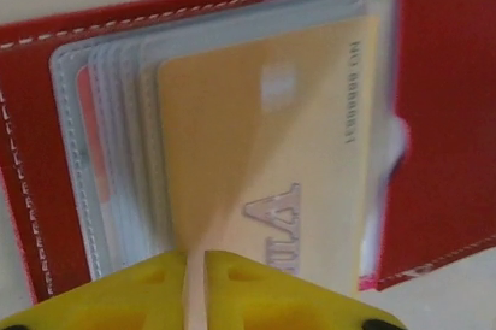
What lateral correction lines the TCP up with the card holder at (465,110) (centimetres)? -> It's 8 centimetres to the right.
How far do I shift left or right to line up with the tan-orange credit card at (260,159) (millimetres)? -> Should be 13 millimetres to the right.
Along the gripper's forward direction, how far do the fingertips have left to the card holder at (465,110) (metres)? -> Still 0.06 metres.
